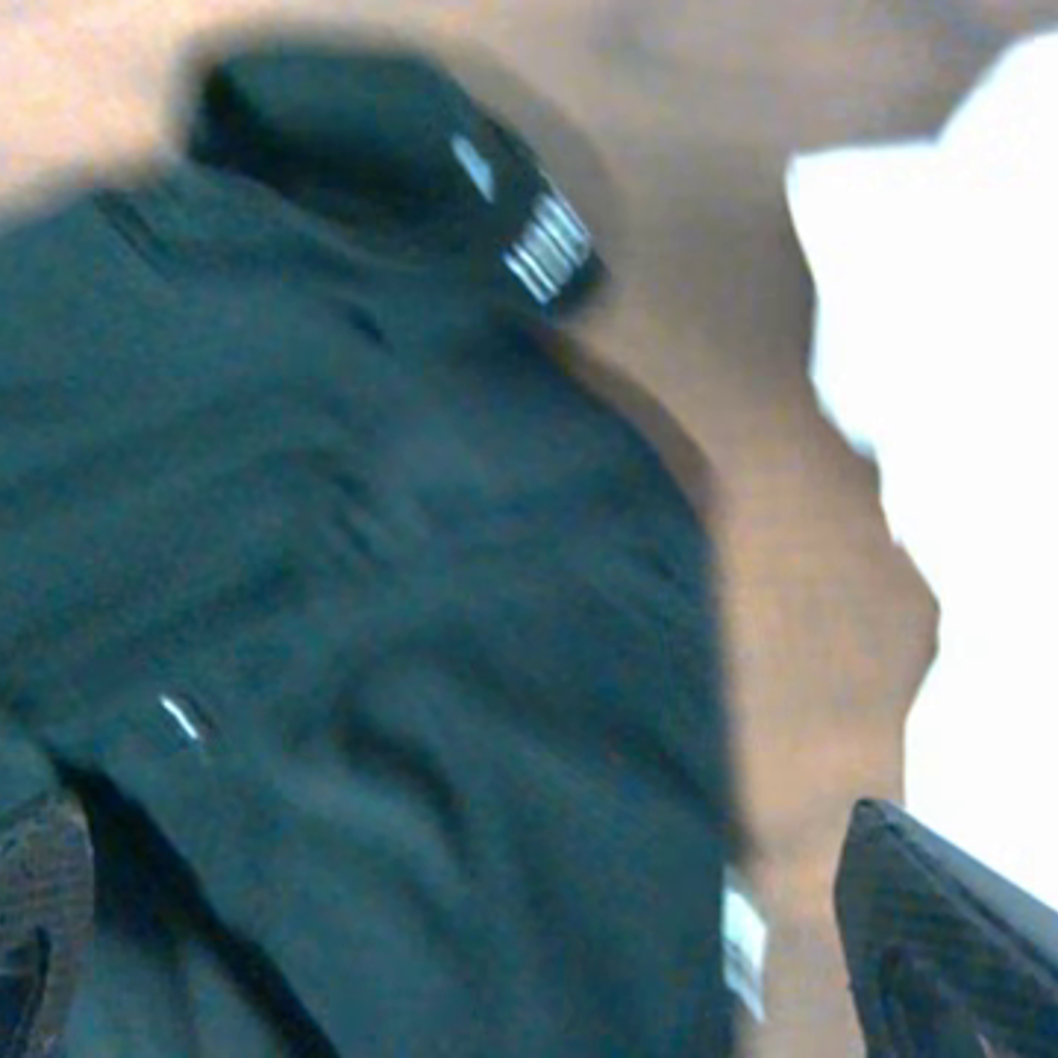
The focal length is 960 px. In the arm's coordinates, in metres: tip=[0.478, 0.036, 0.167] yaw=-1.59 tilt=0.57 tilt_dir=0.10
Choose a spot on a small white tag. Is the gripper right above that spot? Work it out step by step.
Small white tag: pixel (747, 936)
Going straight down, the gripper lands at: (509, 734)
Gap right in the picture ≈ 0.065 m
Gap up in the picture ≈ -0.054 m
Picture right, in the arm's axes = (cos(yaw), sin(yaw)) = (cos(-1.59), sin(-1.59)) = (-0.019, -1.000)
Picture up, in the arm's axes = (-sin(yaw), cos(yaw)) = (1.000, -0.019)
Move = gap right · picture right + gap up · picture up = 0.065 · (-0.019, -1.000) + (-0.054) · (1.000, -0.019) = (-0.055, -0.064) m
Target = tip + move = (0.478, 0.036) + (-0.055, -0.064) = (0.423, -0.028) m
Length of the move = √((-0.055)² + (-0.064)²) = 0.084 m
Lined up (within 0.02 m)? 0.084 ≥ 0.02, so no
